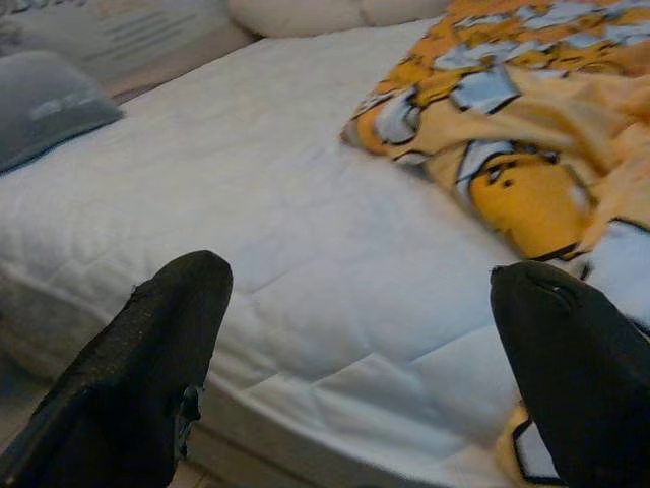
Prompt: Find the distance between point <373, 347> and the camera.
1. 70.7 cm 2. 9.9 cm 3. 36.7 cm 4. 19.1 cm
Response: 3.

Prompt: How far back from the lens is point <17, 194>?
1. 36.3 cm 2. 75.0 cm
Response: 2.

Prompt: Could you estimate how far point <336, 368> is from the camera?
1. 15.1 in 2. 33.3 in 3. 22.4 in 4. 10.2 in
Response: 1.

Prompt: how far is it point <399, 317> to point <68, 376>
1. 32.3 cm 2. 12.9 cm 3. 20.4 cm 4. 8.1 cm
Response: 1.

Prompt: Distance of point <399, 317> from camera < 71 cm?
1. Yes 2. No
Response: 1.

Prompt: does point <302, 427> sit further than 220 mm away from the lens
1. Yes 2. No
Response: 1.

